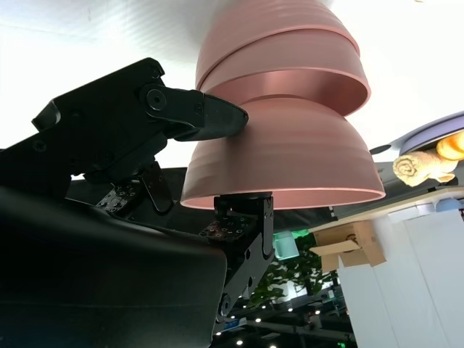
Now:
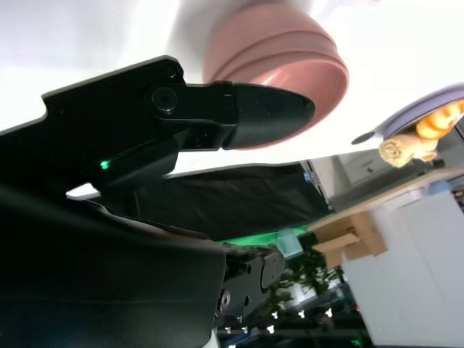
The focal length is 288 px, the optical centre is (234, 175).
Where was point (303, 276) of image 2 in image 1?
[297, 275]
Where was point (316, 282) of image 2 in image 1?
[309, 282]
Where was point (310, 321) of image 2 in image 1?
[299, 318]
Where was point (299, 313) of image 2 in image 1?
[289, 309]
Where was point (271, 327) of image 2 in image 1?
[260, 319]
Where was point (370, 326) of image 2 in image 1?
[357, 334]
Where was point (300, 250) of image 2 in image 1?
[296, 254]
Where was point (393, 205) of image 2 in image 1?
[398, 217]
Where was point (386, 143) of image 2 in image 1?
[401, 159]
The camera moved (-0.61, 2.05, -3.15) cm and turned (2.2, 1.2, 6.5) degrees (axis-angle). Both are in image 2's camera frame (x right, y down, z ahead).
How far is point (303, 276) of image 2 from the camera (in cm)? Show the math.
In image 1: (297, 275)
Lens distortion: small
Corrected for the turn = (297, 275) rotated by (-2.2, -1.2, -6.5) degrees = (303, 279)
Disparity in y = 279 − 276 = 3 px, too small to triangulate
Depth ≈ 355.0 cm
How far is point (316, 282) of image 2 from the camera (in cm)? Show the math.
In image 1: (309, 282)
Lens distortion: small
Corrected for the turn = (309, 282) rotated by (-2.2, -1.2, -6.5) degrees = (316, 285)
Disparity in y = 285 − 282 = 3 px, too small to triangulate
Depth ≈ 346.4 cm
